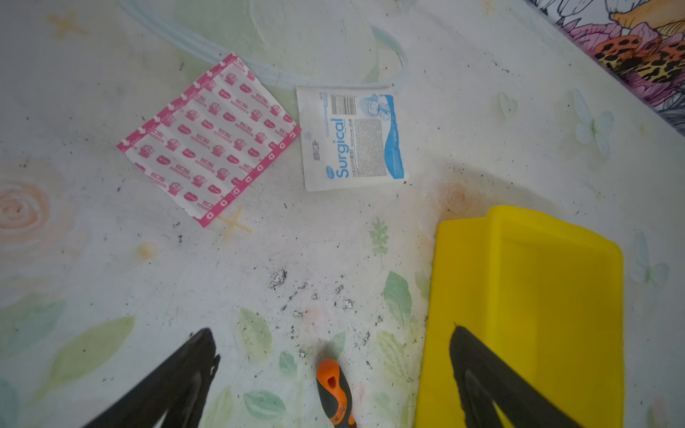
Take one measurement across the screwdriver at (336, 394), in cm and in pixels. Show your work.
Real size: about 2.5 cm
Endpoints: (320, 398), (350, 391)
Apparent size = sqrt((350 - 320)^2 + (398 - 391)^2) = 31 px
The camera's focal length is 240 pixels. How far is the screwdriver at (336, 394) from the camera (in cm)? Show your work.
Depth = focal length * real size / apparent size = 240 * 2.5 / 31 = 19.4 cm
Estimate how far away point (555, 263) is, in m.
0.29
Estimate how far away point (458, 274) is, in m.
0.23
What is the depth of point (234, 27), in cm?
22.3
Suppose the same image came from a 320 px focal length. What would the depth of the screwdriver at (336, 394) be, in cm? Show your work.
Depth = focal length * real size / apparent size = 320 * 2.5 / 31 = 25.8 cm
